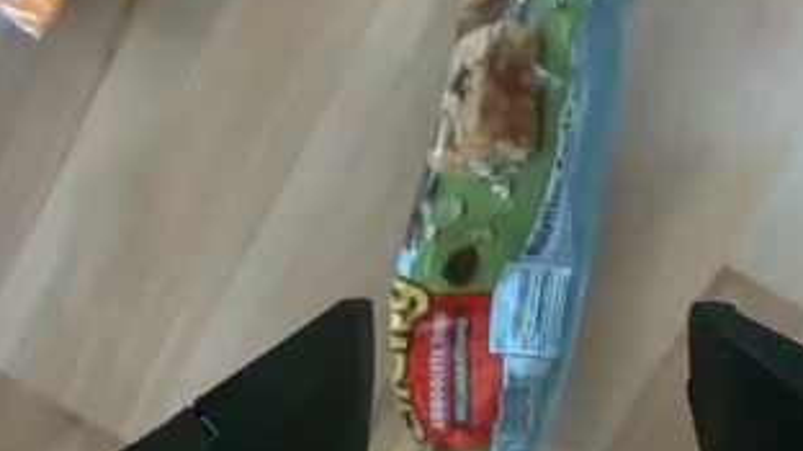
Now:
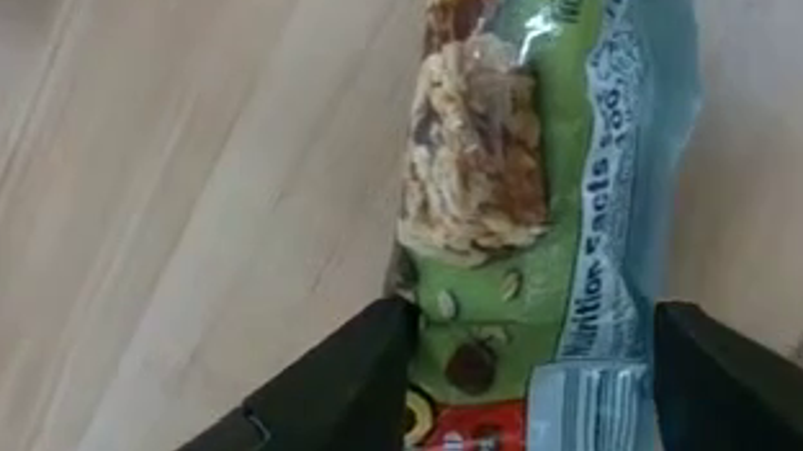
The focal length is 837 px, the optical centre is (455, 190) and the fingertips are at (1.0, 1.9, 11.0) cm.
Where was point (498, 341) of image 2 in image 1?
[484, 241]
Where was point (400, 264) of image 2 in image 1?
[427, 183]
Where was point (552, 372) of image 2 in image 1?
[514, 270]
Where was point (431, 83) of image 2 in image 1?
[466, 52]
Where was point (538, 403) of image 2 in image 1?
[501, 293]
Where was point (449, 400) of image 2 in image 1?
[440, 290]
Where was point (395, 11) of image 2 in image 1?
[432, 32]
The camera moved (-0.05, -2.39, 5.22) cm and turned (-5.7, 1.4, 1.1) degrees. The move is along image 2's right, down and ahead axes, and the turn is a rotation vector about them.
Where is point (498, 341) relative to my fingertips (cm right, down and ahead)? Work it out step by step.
Same point in image 1: (484, 241)
Lens distortion: small
With the camera's turn undone = (484, 241) rotated by (5.7, -1.4, -1.1) degrees = (464, 157)
Disparity in y = 157 − 341 = -184 px
Pixels from centre = 157 − 190 = -33 px
Depth = (focal length × move down − pixels from centre × move ahead) ÷ disparity = (837 × (-2.39) − (-33) × 5.22) ÷ (-184) = (-2000.43 − (-172.26)) ÷ (-184) = -1828.17 ÷ (-184) = 9.9 cm
Right of the camera = (x − centre x) × depth ÷ focal length = (498 − 455) × 9.9 ÷ 837 = 0.5 cm
Down from the camera = (y − centre y) × depth ÷ focal length = (341 − 190) × 9.9 ÷ 837 = 1.8 cm
Offset = (right, down, depth) − fingertips = (0.5, 1.8, 9.9) − (1.0, 1.9, 11.0) = (-0.5, -0.1, -1.1) cm
Would the fingertips close on that exact spot? yes
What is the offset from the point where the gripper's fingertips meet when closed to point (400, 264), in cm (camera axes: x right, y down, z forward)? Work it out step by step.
Same point in image 1: (427, 183)
Lens distortion: small
With the camera's turn undone = (427, 183) rotated by (5.7, -1.4, -1.1) degrees = (405, 100)
Disparity in y = 100 − 264 = -164 px
Pixels from centre = 100 − 190 = -90 px
Depth = (focal length × move down − pixels from centre × move ahead) ÷ disparity = (837 × (-2.39) − (-90) × 5.22) ÷ (-164) = (-2000.43 − (-469.8)) ÷ (-164) = -1530.63 ÷ (-164) = 9.3 cm
Right of the camera = (x − centre x) × depth ÷ focal length = (400 − 455) × 9.3 ÷ 837 = -0.6 cm
Down from the camera = (y − centre y) × depth ÷ focal length = (264 − 190) × 9.3 ÷ 837 = 0.8 cm
Offset = (right, down, depth) − fingertips = (-0.6, 0.8, 9.3) − (1.0, 1.9, 11.0) = (-1.6, -1.1, -1.7) cm
Would the fingertips close on that exact spot? maybe
